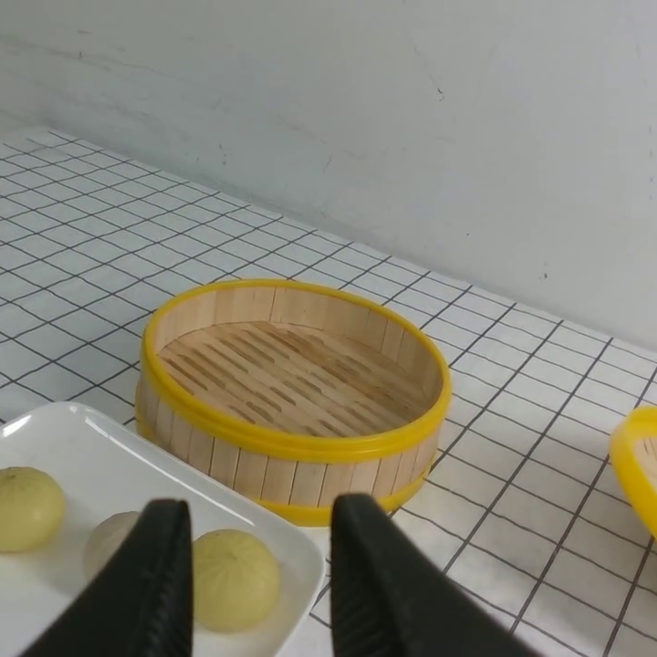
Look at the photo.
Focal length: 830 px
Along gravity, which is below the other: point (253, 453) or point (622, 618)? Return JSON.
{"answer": "point (622, 618)"}

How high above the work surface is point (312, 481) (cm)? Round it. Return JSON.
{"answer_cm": 4}

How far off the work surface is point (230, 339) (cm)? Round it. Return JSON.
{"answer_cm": 3}

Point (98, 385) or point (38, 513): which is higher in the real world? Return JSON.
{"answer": "point (38, 513)"}

